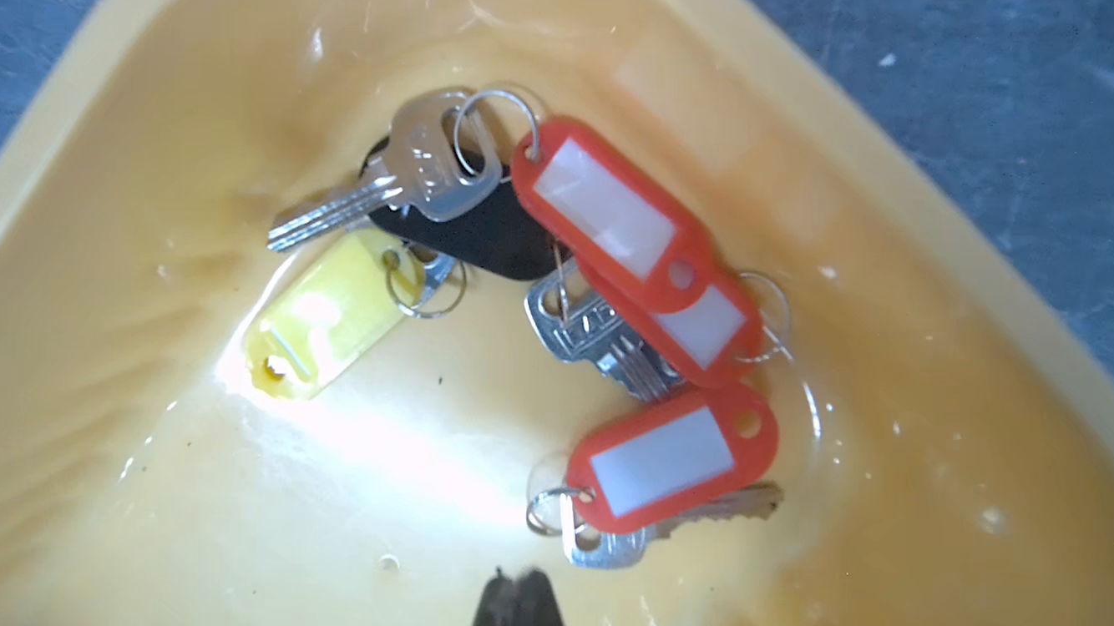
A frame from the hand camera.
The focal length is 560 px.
Question: Grasp planning: width of the red-tagged key at [696, 447]?
A: 1 in
B: 2 in
Answer: A

Question: What length does the yellow tag at [334, 311] have?
A: 2 in
B: 1 in
Answer: A

Question: Tell me if the yellow tag at [334, 311] would slide into a 2 in opening without touching the sides.
A: No
B: Yes
Answer: B

